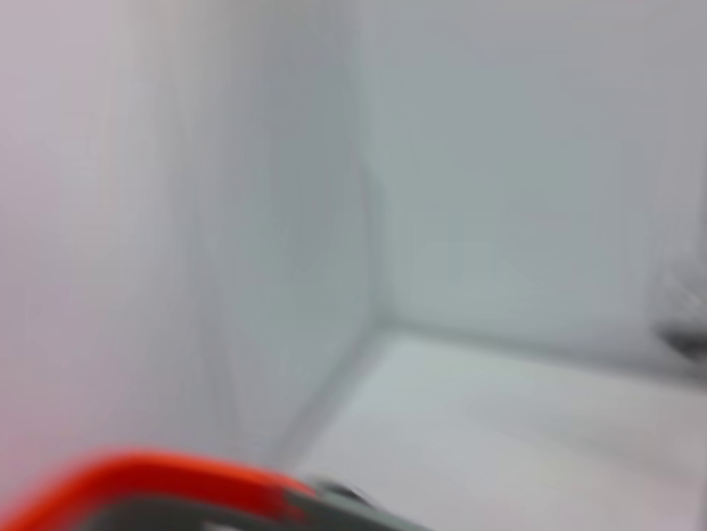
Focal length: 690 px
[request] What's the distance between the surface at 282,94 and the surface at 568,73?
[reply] ~30.6 cm
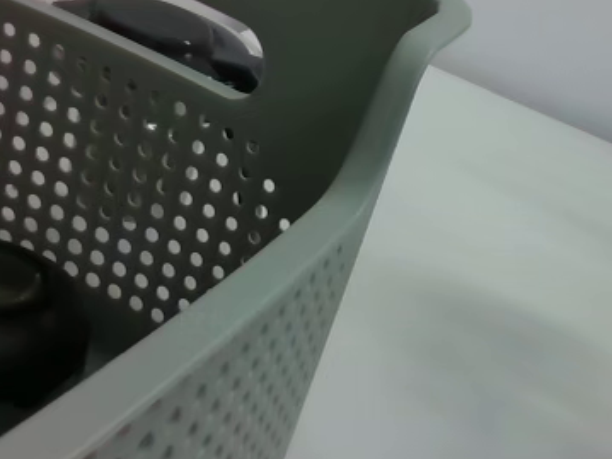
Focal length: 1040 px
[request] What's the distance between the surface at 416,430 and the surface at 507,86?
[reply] ~49.2 cm
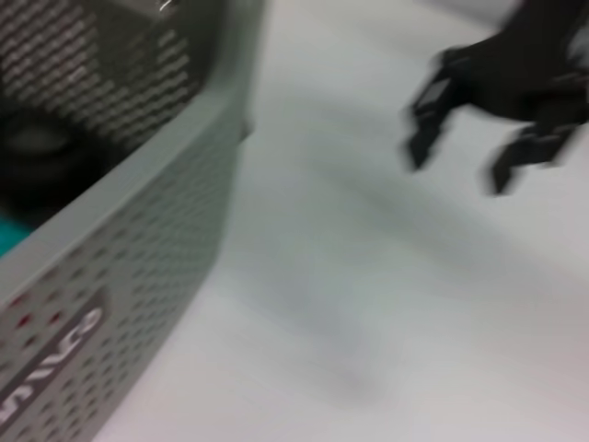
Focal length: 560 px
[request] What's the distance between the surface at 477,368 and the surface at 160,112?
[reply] ~24.1 cm
